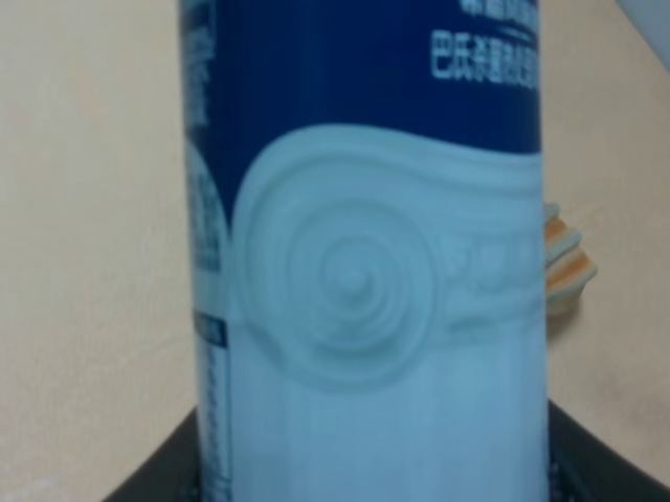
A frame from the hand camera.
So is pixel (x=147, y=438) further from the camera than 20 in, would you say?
No
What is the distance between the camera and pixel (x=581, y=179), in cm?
The depth is 37.1 cm.
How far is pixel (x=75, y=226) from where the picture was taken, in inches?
Close to 11.7 in.
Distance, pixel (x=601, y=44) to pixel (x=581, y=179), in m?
Around 0.112 m, point to point.
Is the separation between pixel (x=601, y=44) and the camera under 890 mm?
Yes
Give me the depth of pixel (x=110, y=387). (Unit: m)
That's 0.271 m.
